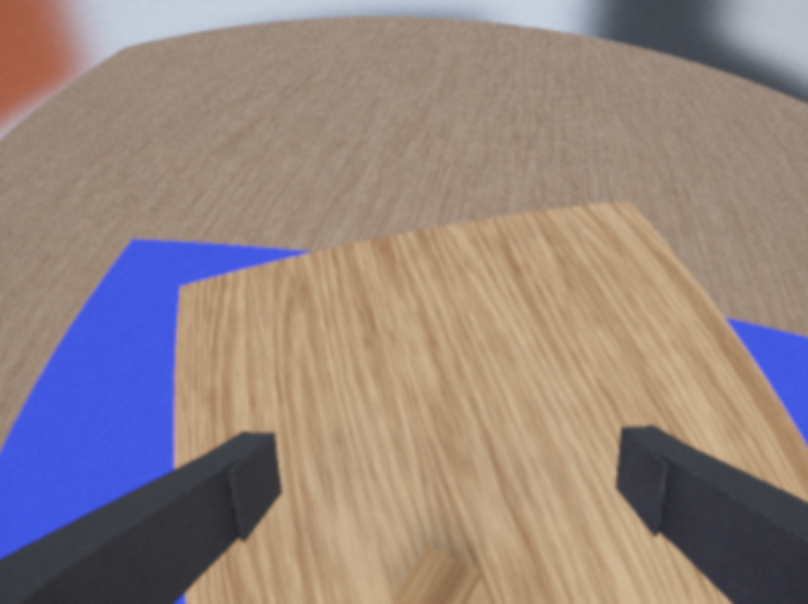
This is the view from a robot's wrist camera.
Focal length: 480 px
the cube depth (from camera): 21 cm.
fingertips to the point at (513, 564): 15 cm.
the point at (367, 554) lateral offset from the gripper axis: 4 cm to the left.
